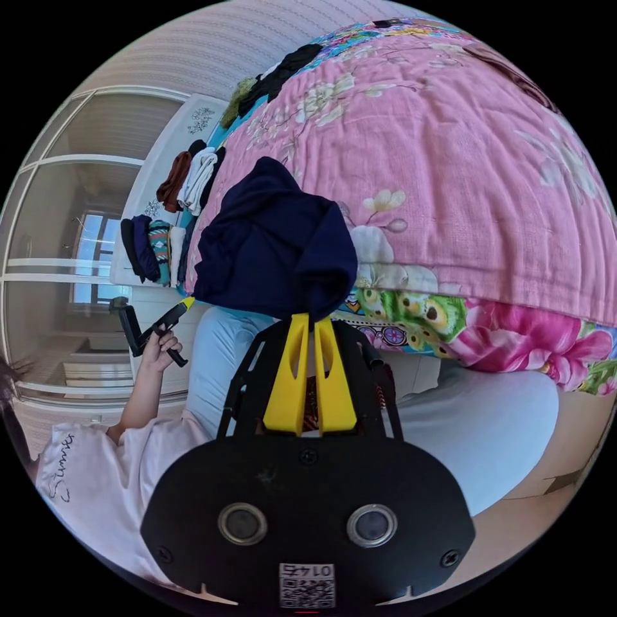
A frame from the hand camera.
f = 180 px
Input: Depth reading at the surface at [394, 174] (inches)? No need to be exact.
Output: 6 inches
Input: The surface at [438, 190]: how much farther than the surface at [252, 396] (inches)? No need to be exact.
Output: 2 inches
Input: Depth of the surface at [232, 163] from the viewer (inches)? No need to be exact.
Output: 20 inches
